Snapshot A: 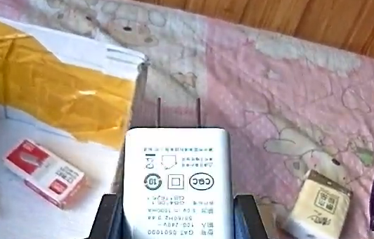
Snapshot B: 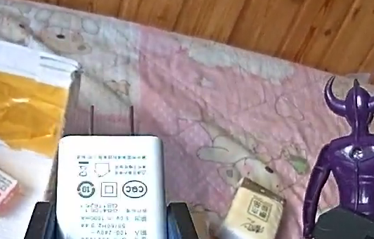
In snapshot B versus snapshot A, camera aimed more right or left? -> right
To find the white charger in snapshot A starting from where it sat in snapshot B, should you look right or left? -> right
